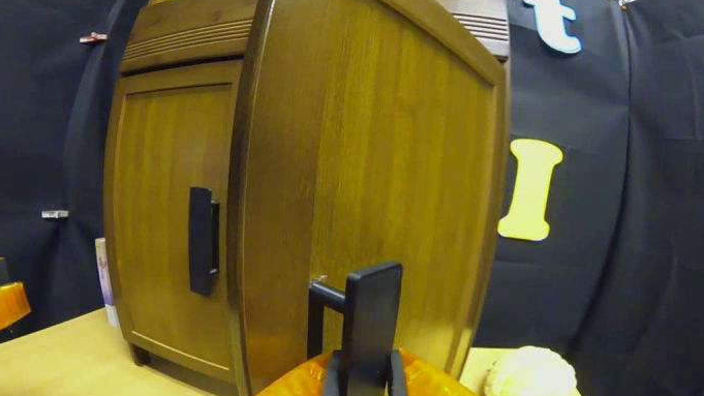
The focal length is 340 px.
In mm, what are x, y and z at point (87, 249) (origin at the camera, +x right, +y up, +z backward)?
(-910, -193, -856)

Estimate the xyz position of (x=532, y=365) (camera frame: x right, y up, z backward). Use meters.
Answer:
(0.338, -0.356, -0.480)

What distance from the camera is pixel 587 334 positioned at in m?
0.836

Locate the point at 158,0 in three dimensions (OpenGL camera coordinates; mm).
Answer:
(-358, 411, -426)

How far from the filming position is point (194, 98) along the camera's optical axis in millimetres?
384

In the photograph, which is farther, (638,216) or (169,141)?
(638,216)

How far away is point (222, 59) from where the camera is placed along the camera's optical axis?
37.5 cm

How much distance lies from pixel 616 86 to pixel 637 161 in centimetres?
29.2

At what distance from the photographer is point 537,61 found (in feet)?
2.717

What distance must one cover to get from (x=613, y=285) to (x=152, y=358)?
128.0 cm

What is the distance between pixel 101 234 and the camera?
88.2 cm

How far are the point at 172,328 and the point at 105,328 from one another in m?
0.377

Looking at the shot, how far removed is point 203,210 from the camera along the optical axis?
355 millimetres

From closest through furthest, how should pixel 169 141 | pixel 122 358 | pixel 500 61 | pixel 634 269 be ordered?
pixel 500 61, pixel 169 141, pixel 122 358, pixel 634 269

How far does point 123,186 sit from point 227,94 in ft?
0.762

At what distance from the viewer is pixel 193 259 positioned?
0.363 m

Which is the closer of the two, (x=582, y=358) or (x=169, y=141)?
(x=169, y=141)

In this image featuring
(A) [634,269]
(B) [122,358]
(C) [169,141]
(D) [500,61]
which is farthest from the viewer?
(A) [634,269]

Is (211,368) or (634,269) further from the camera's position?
(634,269)

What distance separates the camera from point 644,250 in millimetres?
678

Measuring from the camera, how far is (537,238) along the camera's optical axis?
2.917 ft

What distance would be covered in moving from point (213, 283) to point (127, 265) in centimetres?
18.2

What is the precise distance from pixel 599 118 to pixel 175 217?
3.708ft
